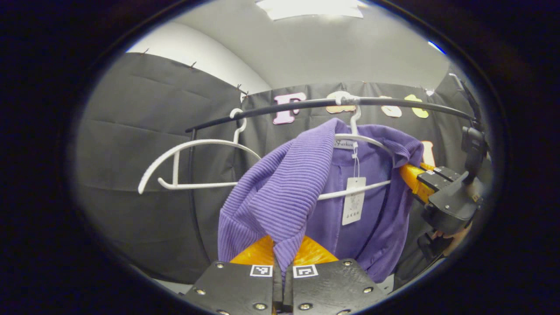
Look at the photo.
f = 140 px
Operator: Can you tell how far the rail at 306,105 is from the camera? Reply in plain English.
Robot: Its depth is about 25.5 cm.
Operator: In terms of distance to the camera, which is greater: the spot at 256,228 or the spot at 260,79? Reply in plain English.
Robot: The more distant is the spot at 260,79.
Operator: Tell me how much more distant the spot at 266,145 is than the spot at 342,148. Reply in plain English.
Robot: That's about 80.1 cm.
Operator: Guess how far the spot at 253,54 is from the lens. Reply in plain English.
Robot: Somewhere near 161.2 cm.
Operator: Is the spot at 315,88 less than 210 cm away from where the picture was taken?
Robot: Yes
